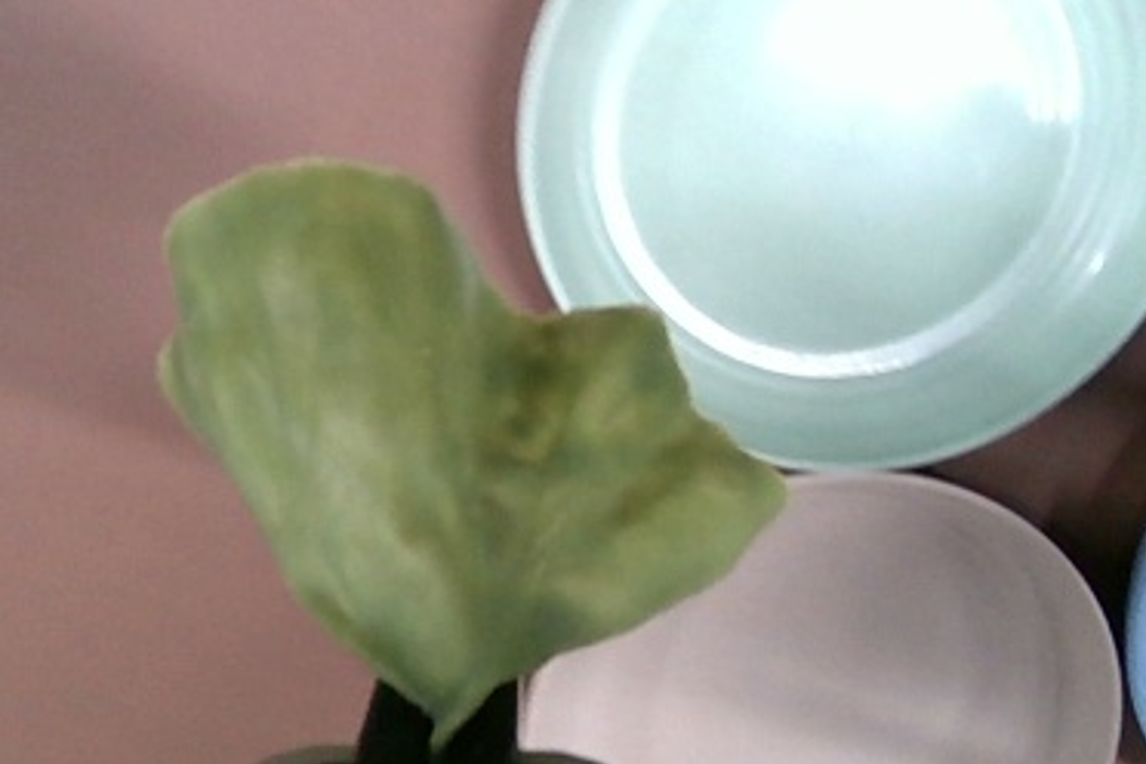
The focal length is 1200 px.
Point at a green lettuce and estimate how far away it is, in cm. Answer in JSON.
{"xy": [488, 488], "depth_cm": 14.5}
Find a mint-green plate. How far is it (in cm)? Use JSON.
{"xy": [870, 106], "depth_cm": 34.3}
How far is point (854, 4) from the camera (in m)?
0.336
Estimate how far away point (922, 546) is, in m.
0.380
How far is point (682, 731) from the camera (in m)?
0.391
